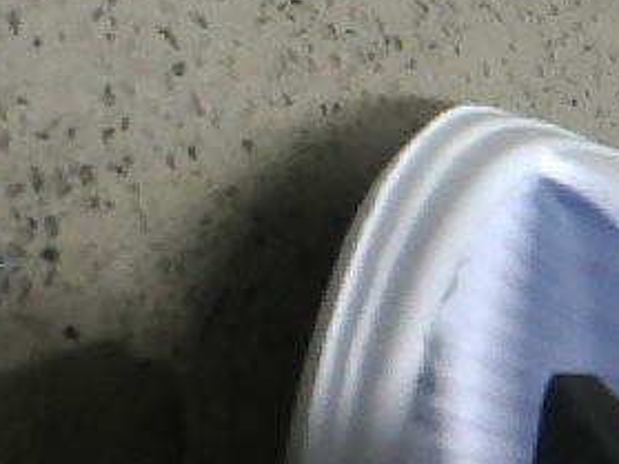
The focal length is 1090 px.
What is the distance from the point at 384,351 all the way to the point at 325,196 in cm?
4.3

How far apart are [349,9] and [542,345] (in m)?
0.058

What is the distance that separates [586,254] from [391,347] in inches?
1.62

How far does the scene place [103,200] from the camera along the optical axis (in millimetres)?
132

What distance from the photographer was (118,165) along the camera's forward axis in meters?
0.134

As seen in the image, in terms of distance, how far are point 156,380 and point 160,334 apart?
2.7cm

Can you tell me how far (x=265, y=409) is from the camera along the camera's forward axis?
14.5 centimetres

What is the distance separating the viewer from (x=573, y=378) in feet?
0.370

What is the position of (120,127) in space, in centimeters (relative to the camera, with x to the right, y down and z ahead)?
(-2.3, -1.3, 13.4)

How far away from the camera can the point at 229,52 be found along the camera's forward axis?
0.147 meters

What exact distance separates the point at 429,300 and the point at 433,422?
0.017 meters

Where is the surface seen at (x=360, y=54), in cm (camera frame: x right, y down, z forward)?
(0.8, -2.7, 16.5)

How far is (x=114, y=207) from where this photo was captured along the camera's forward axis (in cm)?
13.3

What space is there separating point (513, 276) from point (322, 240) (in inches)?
1.10

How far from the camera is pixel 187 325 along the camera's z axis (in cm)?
13.8

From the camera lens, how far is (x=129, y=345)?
13.2 cm

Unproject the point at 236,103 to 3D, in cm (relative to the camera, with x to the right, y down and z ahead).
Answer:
(-1.0, -1.7, 14.7)

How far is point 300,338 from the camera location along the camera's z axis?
150 mm
